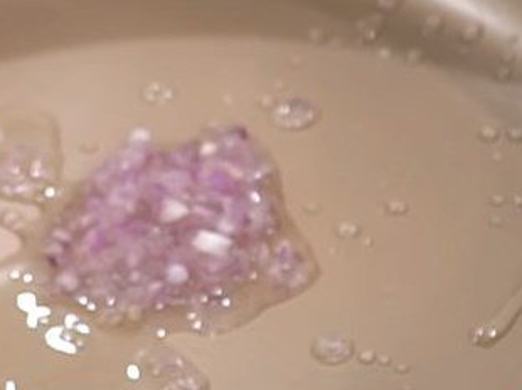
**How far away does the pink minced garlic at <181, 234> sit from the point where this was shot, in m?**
The pink minced garlic at <181, 234> sits about 0.632 metres away.

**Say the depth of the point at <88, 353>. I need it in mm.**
The camera is 612 millimetres from the point at <88, 353>.

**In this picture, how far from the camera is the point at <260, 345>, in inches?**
Approximately 24.1 inches.

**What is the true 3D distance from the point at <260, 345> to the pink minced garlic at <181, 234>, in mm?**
About 33 millimetres, straight-line.

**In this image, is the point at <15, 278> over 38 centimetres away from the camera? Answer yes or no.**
yes

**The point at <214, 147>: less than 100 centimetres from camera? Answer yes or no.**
yes

